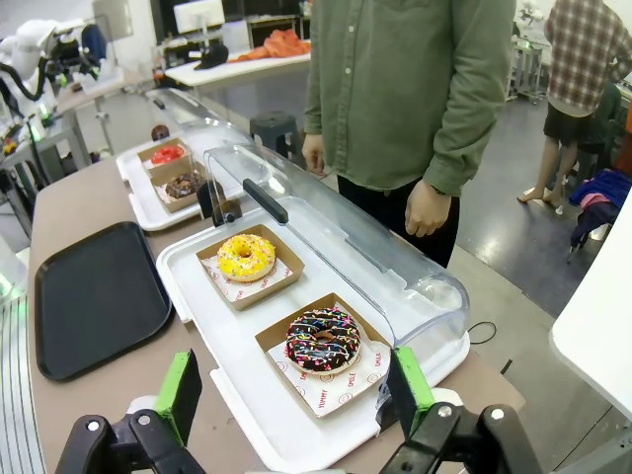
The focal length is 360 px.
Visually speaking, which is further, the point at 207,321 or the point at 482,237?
the point at 482,237

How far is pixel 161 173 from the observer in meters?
0.834

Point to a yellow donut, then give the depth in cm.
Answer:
[245, 256], 57.9 cm

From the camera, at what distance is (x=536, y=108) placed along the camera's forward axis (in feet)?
11.434

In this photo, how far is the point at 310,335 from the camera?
1.424 feet

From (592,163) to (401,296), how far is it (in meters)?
2.159

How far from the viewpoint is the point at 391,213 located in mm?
770

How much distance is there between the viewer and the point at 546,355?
1.226m

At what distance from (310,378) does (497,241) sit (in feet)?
5.453

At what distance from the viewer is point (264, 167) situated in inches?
22.86

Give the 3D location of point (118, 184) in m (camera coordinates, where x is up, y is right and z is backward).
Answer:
(0.163, -0.536, -0.860)

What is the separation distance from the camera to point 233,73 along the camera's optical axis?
165.5 cm

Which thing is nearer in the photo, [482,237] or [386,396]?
[386,396]

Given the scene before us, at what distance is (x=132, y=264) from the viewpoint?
61.5 cm

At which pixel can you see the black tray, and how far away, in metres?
[97,295], 0.555 metres

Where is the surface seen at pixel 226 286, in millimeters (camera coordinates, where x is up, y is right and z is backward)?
(-68, -143, -553)

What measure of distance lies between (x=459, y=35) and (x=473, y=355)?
47.5cm

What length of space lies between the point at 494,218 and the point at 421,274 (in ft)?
5.781

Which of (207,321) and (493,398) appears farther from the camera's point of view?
(207,321)
